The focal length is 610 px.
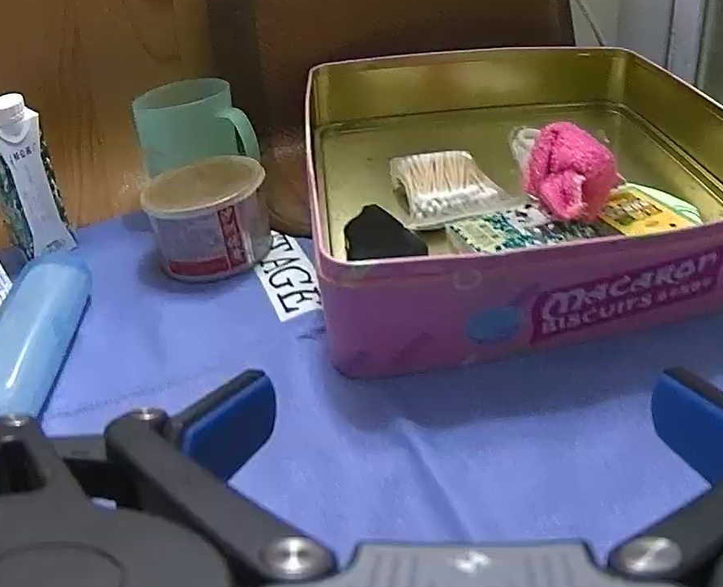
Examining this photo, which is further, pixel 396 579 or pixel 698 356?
pixel 698 356

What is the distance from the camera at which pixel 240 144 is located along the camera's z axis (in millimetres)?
431

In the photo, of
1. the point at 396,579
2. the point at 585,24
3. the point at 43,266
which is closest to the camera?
the point at 396,579

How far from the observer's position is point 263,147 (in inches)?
20.66

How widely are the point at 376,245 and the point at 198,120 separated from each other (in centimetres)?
17.0

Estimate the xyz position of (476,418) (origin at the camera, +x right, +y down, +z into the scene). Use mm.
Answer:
(52, 59, 276)

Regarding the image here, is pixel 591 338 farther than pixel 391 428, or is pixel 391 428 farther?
pixel 591 338

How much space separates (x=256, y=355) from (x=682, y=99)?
1.271 ft

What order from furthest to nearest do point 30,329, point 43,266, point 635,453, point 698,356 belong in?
point 43,266 > point 30,329 > point 698,356 > point 635,453

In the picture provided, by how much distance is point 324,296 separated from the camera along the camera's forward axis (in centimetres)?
28.1

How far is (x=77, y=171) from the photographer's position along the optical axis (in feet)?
1.655

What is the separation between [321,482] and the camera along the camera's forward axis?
0.842 feet

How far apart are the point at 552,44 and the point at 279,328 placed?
44.2 cm

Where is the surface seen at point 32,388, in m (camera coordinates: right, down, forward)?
(-0.180, 0.054, 0.289)

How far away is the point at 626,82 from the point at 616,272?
1.087 feet

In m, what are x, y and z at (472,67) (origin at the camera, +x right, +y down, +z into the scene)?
(0.096, -0.204, 0.512)

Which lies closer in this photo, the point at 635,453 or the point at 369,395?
the point at 635,453

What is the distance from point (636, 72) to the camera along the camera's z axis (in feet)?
1.613

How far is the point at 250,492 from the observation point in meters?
0.256

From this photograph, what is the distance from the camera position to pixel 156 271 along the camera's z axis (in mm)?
402

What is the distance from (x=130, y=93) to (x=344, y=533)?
16.88 inches

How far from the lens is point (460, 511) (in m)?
0.237

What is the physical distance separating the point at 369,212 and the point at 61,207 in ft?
0.818
